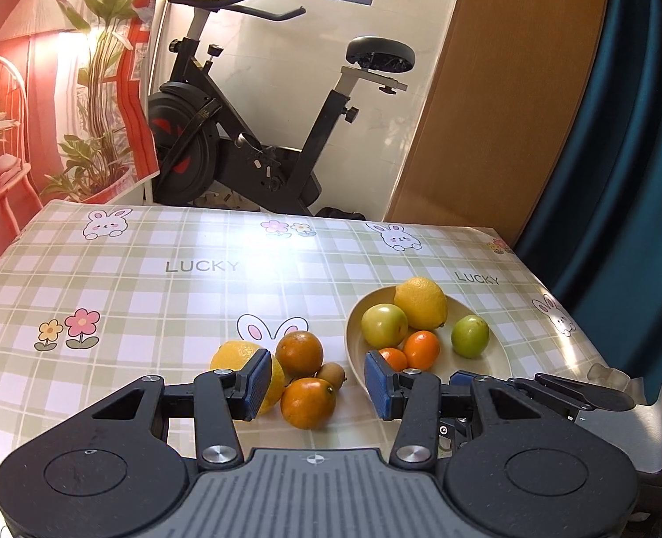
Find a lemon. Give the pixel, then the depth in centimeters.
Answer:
(235, 354), 23.5 centimeters

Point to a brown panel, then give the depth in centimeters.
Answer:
(490,113), 54.8 centimeters

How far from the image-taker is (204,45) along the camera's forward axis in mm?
884

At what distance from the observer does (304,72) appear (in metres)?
1.142

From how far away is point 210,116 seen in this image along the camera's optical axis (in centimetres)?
97.2

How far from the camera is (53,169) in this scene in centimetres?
63.9

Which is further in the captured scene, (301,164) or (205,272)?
(301,164)

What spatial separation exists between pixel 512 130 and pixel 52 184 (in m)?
1.134

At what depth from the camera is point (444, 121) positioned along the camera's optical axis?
23.11 inches

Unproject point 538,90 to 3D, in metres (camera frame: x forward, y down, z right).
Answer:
(0.488, -0.356, 0.417)

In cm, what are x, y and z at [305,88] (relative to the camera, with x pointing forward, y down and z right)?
(118.5, -72.8, -9.4)

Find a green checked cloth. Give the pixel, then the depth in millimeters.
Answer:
[146,298], 312 millimeters

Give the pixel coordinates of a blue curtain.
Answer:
(622, 157)

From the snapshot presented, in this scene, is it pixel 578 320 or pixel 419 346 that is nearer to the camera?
pixel 419 346

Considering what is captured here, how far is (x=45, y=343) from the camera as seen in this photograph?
0.743ft

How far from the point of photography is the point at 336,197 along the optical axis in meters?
1.475

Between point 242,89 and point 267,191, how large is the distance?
50.2 centimetres

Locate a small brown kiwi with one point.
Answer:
[331, 375]

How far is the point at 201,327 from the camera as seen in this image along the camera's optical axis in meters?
0.304

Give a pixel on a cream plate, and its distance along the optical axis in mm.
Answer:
[495, 361], 335 mm

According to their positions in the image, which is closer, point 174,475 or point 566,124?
point 174,475

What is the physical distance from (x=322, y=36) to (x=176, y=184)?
0.800 meters

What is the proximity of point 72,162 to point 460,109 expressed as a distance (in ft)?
3.313
